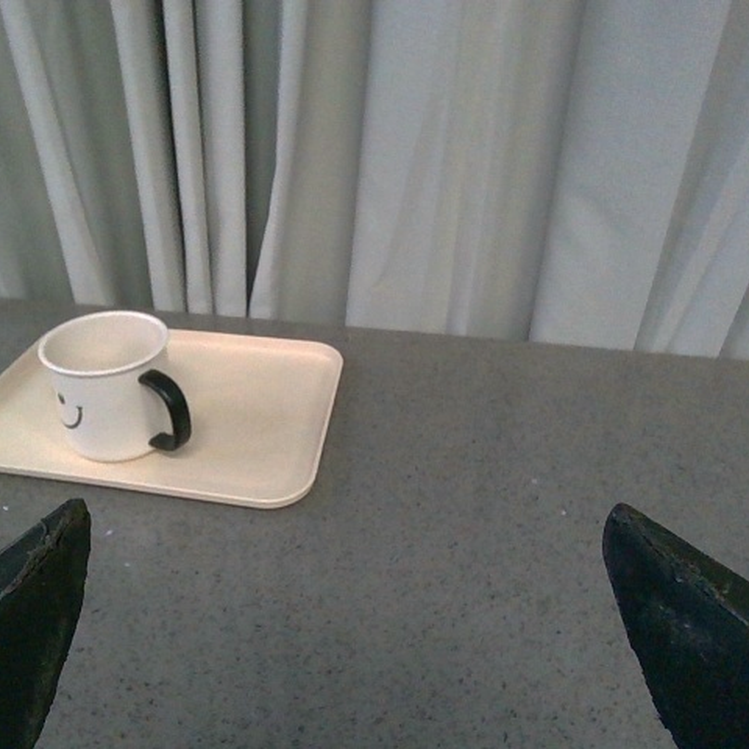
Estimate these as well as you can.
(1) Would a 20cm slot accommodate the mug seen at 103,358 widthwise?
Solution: Yep
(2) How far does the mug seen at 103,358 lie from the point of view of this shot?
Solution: Around 50.2cm
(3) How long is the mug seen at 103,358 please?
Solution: Around 12.2cm
